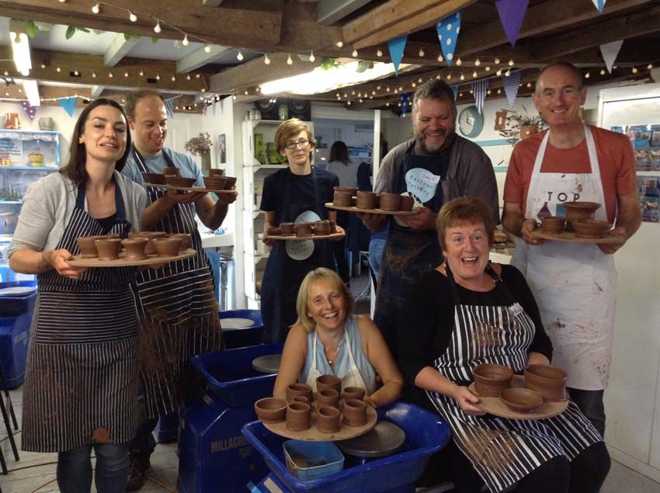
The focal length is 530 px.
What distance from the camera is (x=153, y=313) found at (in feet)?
8.05

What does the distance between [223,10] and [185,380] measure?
184 centimetres

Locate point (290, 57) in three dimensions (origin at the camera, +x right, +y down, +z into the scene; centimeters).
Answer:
(-23, -109, 304)

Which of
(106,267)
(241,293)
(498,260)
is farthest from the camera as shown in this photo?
(241,293)

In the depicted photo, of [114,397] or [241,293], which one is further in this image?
[241,293]

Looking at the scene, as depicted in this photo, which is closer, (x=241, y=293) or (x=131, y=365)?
(x=131, y=365)

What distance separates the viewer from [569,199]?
86.7 inches

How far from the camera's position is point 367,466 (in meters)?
1.48

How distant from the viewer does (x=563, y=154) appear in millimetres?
2189

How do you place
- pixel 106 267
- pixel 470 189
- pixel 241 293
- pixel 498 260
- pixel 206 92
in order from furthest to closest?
pixel 241 293 → pixel 206 92 → pixel 498 260 → pixel 470 189 → pixel 106 267

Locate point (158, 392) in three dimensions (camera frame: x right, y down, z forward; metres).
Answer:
(-0.81, 0.69, 2.52)

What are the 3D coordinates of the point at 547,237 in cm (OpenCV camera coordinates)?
(83, -4, 201)

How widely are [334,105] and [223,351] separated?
482 cm

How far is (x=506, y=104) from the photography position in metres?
5.27

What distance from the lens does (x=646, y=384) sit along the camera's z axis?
285cm

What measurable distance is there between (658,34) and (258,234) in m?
4.38

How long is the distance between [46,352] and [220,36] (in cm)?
169

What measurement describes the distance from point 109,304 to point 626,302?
8.63 feet

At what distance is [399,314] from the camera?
2207 millimetres

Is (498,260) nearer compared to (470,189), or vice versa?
(470,189)

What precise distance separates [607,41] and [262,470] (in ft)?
9.92

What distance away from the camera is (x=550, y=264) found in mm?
2223

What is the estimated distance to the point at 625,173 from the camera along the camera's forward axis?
6.97 feet
